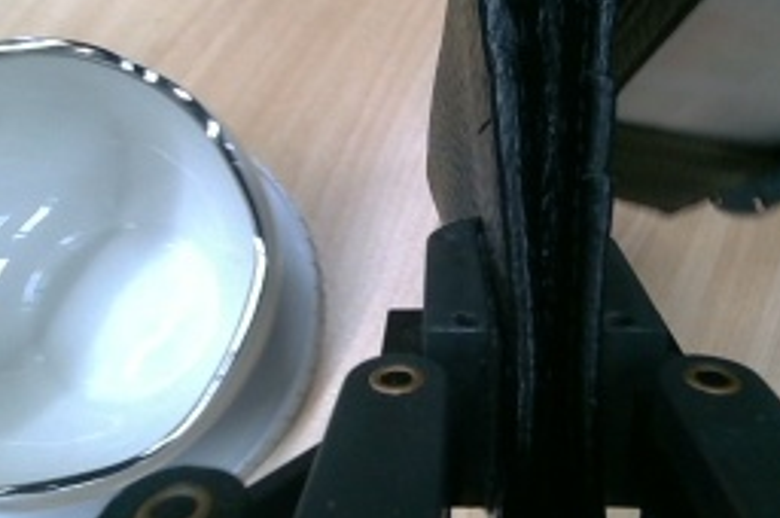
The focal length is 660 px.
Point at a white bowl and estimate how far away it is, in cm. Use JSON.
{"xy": [47, 227], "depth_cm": 24.4}
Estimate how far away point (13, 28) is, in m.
0.308
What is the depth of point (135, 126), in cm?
23.0
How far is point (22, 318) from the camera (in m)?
0.240
